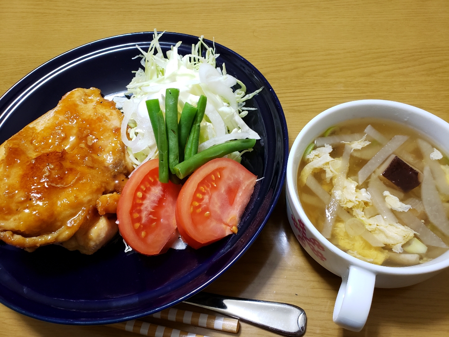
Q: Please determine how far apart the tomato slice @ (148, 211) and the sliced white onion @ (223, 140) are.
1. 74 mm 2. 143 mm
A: 1
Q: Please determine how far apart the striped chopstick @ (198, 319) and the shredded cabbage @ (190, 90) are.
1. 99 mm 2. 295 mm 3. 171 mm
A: 3
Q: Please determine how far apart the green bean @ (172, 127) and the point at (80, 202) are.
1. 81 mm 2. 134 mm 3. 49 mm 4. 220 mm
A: 1
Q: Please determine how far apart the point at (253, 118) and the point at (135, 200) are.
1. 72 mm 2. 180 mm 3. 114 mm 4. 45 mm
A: 3
